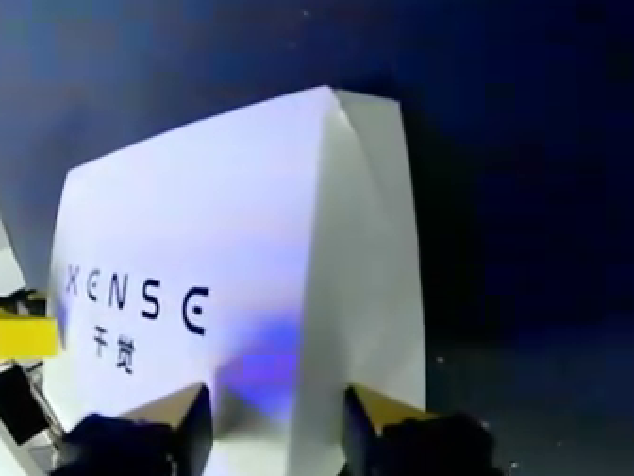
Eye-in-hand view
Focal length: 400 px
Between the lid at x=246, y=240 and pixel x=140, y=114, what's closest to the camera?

The lid at x=246, y=240

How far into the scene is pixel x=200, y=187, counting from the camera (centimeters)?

Approx. 12.7 centimeters

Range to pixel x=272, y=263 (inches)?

Approx. 4.3 inches

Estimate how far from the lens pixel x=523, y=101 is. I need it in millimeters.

Approx. 108 millimeters

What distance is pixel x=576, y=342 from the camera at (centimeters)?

Approx. 12.0 centimeters

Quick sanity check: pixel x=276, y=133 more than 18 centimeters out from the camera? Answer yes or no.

No

